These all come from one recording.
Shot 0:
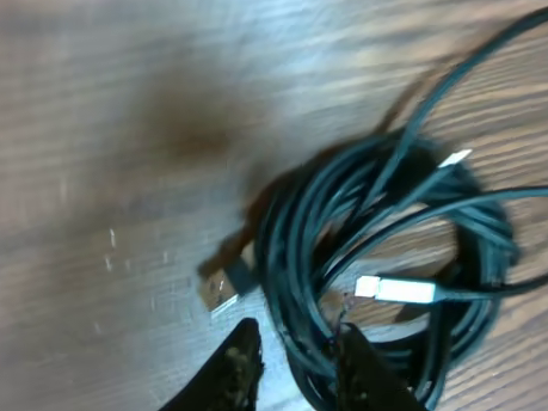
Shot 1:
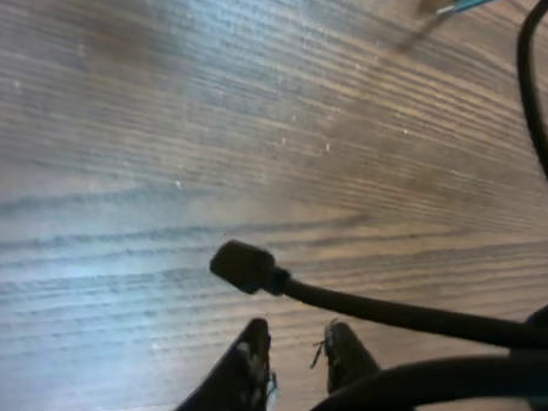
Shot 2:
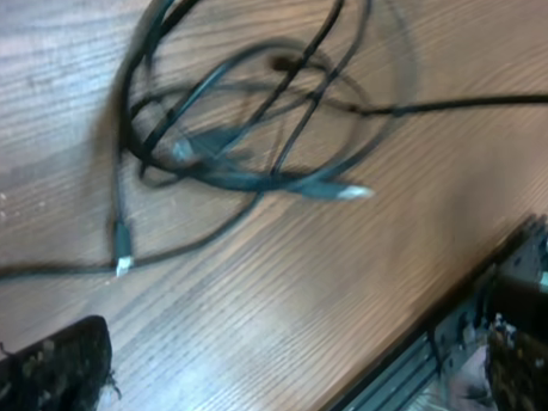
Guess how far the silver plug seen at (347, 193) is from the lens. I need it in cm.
about 35 cm

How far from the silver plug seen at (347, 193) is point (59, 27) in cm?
about 25 cm

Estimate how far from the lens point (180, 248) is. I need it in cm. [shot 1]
about 18 cm

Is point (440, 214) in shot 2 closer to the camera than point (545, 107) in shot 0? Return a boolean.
false

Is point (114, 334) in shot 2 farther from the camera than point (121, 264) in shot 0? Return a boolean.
true

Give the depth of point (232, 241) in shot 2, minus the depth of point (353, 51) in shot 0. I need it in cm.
17 cm

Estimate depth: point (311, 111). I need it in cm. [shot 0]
about 14 cm

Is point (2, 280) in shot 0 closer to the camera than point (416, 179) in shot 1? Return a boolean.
true

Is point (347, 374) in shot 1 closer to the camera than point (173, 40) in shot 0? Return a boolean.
true

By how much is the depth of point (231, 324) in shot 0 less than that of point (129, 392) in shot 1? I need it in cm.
4 cm

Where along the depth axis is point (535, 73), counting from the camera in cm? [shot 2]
about 48 cm

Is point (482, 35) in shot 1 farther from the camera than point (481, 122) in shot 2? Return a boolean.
false

